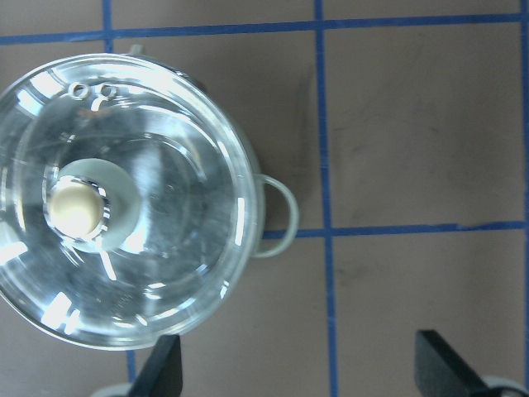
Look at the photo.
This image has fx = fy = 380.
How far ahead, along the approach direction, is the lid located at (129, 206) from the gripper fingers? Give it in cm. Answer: 16.9 centimeters
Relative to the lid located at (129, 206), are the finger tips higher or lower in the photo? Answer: lower
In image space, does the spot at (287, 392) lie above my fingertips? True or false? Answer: false
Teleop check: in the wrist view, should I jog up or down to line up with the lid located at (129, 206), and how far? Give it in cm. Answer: 3.7 centimeters up
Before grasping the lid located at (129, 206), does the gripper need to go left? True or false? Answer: true
